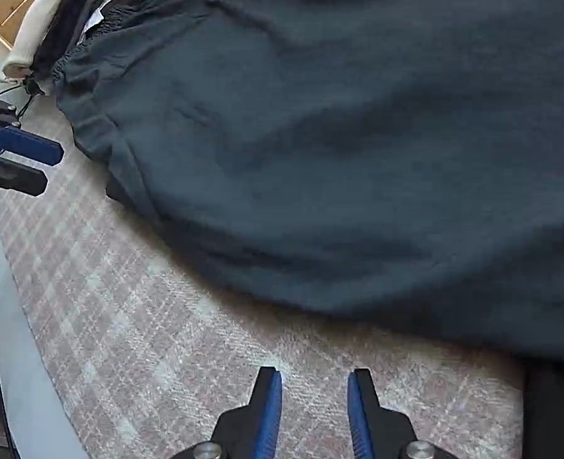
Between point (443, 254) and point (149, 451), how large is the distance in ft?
0.555

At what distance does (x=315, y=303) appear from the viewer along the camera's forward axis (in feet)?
0.519

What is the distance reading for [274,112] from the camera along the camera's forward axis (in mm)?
216

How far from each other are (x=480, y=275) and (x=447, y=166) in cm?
5.1

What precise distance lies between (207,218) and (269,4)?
0.209 meters

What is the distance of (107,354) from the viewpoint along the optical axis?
0.210m

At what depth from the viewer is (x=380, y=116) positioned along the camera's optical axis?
0.179 meters

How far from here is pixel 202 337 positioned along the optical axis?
184 millimetres

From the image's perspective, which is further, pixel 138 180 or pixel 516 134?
pixel 138 180

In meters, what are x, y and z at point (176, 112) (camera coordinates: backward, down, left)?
(-0.269, -0.087, 0.078)

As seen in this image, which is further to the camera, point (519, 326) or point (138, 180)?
point (138, 180)

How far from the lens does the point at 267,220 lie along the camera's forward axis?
7.14 inches

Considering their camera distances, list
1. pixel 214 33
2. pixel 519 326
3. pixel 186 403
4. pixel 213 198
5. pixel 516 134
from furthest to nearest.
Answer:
pixel 214 33 > pixel 213 198 > pixel 186 403 > pixel 516 134 > pixel 519 326

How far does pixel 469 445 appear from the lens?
0.360ft

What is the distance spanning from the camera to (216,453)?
70mm

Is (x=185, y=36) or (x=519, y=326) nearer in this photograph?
(x=519, y=326)

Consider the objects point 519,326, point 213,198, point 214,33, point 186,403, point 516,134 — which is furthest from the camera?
point 214,33

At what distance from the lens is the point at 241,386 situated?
0.531ft

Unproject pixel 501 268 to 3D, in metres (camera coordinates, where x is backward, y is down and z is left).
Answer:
(-0.121, 0.012, -0.077)

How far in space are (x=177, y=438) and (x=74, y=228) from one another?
8.22 inches

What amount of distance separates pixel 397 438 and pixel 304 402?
75 mm

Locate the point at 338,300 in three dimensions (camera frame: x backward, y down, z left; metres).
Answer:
(-0.153, 0.028, -0.023)

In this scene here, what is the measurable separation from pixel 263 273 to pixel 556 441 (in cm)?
14.1
